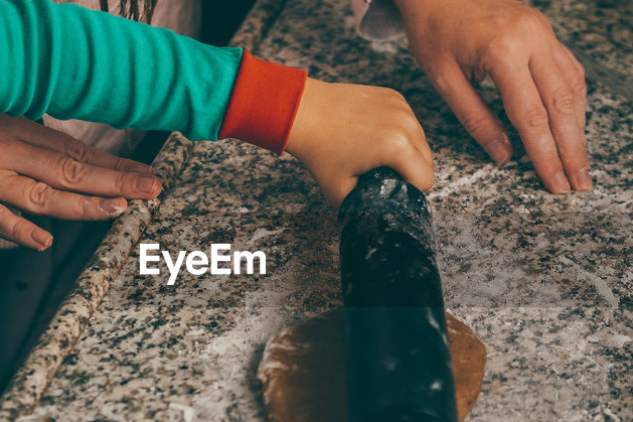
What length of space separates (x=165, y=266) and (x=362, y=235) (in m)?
0.19

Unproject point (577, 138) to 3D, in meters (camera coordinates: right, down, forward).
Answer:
(0.26, -0.07, 0.87)

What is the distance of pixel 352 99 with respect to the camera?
0.83 metres

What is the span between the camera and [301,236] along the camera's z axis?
0.80m

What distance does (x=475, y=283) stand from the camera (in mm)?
756

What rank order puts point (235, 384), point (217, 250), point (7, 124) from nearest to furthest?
point (235, 384) < point (217, 250) < point (7, 124)

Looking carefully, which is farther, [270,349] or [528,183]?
[528,183]

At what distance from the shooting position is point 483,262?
0.78 meters

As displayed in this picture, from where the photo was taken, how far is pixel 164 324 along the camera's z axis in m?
0.72

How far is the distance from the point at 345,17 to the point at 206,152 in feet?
1.00

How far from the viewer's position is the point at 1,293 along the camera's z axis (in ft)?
3.56

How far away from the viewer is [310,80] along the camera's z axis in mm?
845

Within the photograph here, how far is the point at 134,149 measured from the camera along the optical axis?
1.20m

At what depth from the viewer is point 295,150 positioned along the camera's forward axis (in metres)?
0.83

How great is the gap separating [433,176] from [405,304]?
22cm

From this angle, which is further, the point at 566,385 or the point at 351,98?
the point at 351,98

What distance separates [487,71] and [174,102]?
0.32m

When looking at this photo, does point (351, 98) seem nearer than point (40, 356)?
No

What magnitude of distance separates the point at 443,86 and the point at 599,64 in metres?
0.21

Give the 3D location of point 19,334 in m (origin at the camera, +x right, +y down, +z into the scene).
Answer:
(-0.36, 0.15, 1.05)

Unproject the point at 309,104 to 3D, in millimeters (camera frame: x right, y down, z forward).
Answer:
(-7, -99, 819)

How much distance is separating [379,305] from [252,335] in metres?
0.13

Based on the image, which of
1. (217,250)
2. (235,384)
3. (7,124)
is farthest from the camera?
(7,124)
